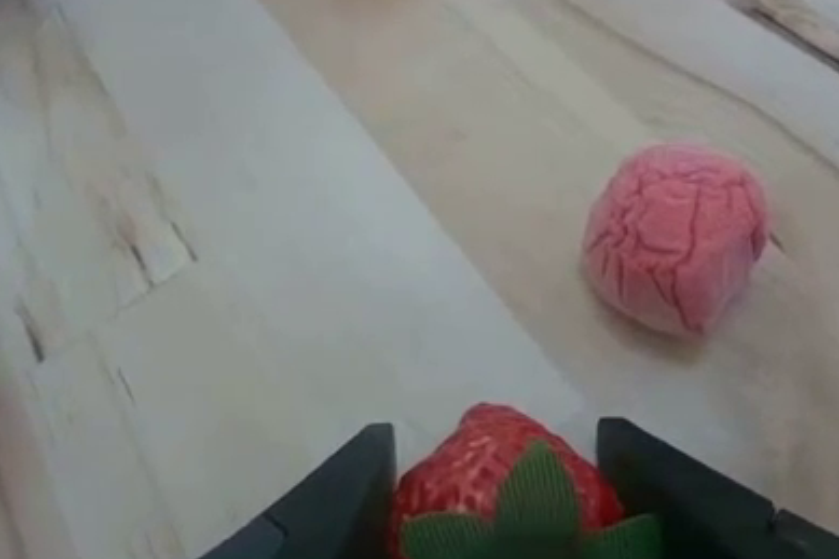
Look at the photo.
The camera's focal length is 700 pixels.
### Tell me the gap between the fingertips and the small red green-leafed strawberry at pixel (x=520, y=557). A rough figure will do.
It measures 3cm.

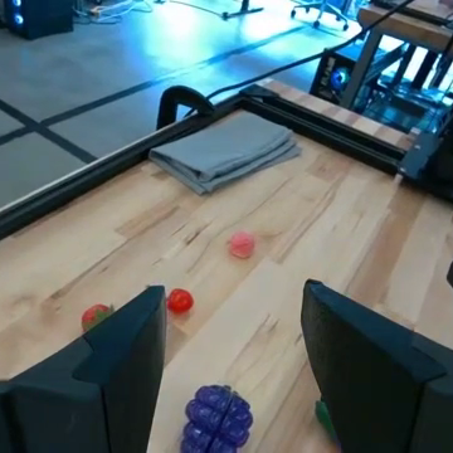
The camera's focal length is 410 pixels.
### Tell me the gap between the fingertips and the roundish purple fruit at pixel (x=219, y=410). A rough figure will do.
It measures 21cm.

